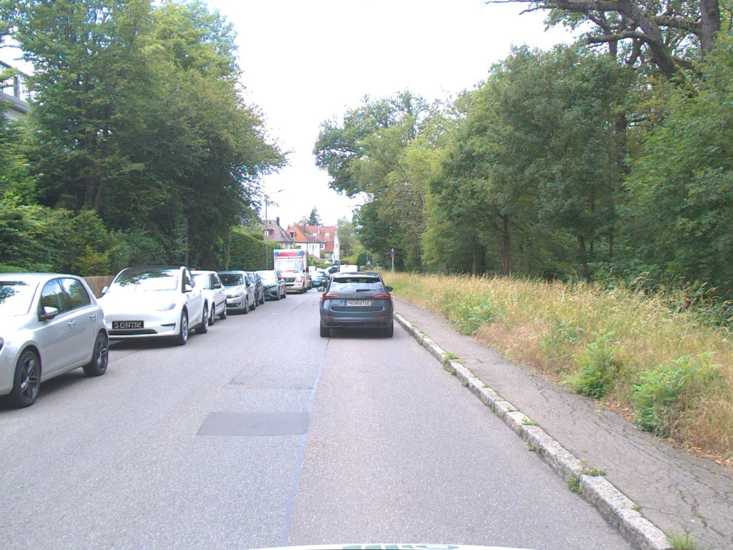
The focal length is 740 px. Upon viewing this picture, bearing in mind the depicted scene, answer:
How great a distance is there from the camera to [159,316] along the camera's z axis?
14792mm

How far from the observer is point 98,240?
22.1 m

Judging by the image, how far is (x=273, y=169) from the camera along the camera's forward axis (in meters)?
32.5

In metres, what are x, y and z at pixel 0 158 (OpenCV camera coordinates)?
(-5.98, -1.80, 12.03)

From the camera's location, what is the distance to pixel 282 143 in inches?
1344

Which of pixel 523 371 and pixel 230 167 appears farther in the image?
pixel 230 167

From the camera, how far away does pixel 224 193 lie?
3609cm

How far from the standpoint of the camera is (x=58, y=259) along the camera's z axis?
21.5 metres

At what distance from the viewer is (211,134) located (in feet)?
93.4

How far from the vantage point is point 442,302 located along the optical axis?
958 inches

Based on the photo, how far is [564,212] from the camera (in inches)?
853

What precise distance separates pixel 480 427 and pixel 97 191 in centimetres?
2181

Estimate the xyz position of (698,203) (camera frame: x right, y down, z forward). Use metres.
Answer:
(6.86, -1.40, 15.31)

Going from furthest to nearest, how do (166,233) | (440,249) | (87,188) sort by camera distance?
1. (440,249)
2. (166,233)
3. (87,188)

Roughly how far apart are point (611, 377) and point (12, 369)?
670cm

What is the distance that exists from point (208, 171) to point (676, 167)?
64.7 feet

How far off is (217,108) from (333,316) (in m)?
13.9

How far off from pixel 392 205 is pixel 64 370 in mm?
57727

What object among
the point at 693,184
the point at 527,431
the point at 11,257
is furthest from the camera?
the point at 11,257

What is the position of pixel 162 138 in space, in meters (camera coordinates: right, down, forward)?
(-7.09, -4.51, 25.60)

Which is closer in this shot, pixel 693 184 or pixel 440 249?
pixel 693 184

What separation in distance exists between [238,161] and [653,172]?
18.7m

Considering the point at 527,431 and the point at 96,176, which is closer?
the point at 527,431
